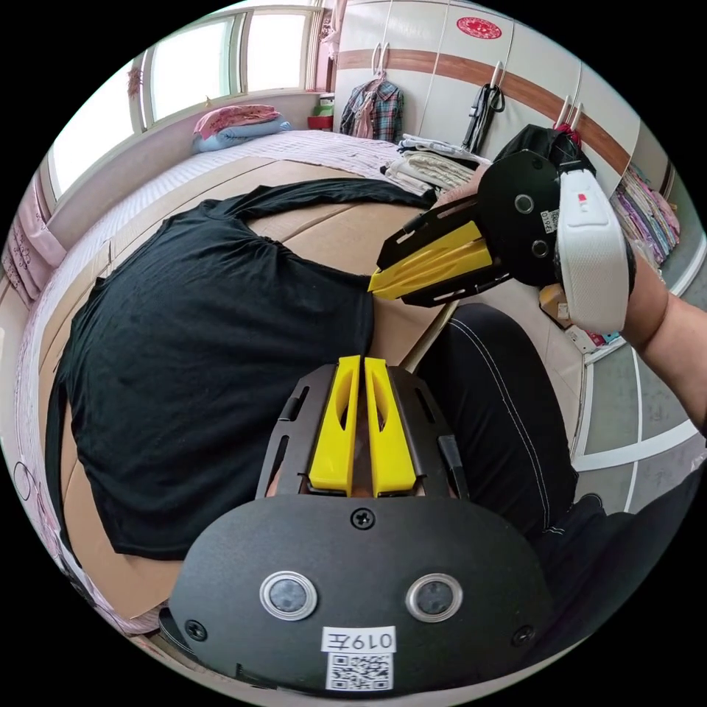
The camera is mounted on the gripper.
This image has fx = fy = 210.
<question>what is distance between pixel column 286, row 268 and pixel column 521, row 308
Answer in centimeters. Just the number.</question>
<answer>208.4</answer>
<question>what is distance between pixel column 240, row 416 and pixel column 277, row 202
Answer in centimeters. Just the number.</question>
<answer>53.3</answer>
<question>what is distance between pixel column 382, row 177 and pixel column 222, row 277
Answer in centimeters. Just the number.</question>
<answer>75.4</answer>
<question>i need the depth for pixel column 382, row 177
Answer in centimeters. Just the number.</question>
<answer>64.6</answer>
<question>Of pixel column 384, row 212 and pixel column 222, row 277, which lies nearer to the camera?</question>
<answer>pixel column 222, row 277</answer>
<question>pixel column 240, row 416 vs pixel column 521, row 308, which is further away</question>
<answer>pixel column 521, row 308</answer>
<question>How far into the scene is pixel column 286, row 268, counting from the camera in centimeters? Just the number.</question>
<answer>33.6</answer>
